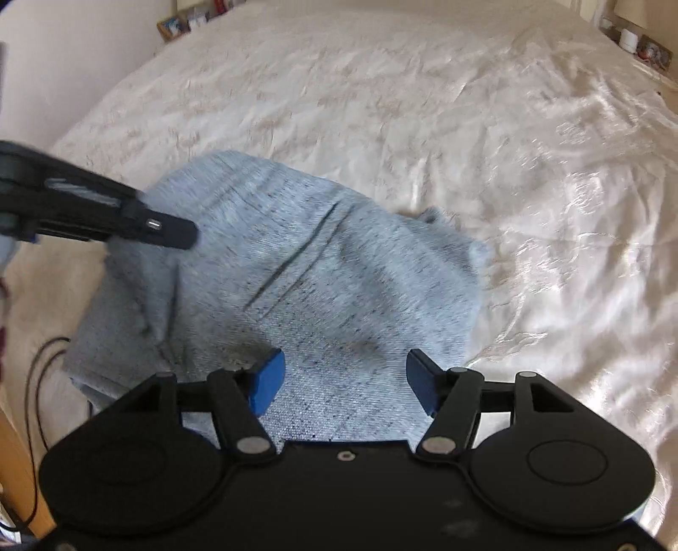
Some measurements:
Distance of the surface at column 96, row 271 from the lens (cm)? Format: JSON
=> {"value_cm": 25.5}
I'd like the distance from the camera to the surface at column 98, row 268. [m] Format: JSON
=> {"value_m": 0.257}
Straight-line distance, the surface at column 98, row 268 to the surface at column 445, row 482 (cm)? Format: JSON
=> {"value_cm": 35.2}
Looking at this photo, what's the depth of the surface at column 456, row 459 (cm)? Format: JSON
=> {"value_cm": 5.2}
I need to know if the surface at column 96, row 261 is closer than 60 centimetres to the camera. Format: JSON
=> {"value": true}
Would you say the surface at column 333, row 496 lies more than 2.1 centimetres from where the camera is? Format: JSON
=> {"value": true}
